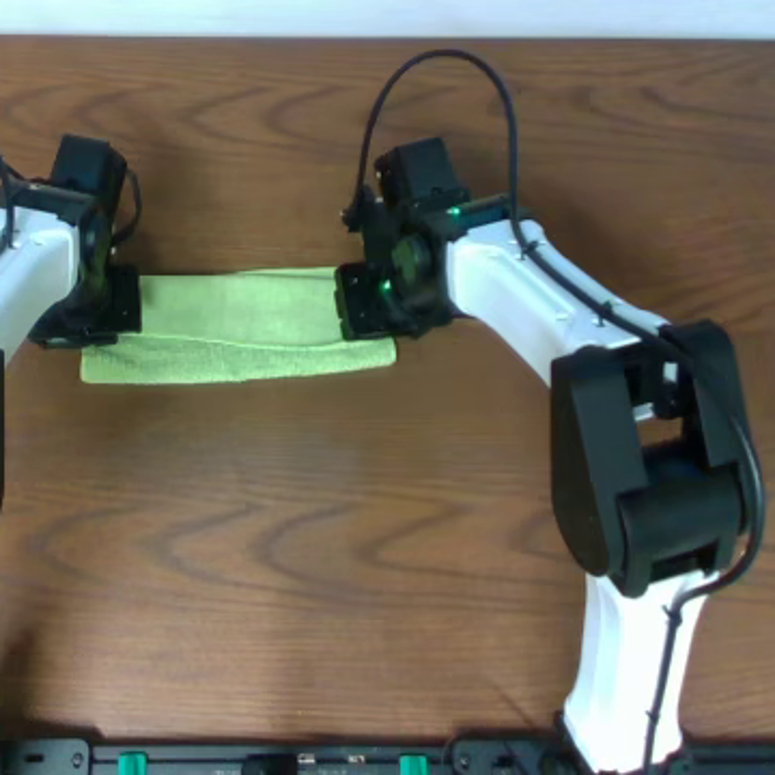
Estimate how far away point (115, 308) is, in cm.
86.6
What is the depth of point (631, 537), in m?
0.520
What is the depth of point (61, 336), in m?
0.861
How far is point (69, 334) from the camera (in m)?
0.861
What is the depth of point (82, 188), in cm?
76.1
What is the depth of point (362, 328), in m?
0.858
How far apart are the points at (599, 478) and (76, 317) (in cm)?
46.3
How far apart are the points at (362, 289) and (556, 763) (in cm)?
40.8
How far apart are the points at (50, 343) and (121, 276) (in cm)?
8.6
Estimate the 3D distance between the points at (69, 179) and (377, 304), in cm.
28.2
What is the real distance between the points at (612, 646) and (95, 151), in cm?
51.2
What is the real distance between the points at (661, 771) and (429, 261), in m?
0.386
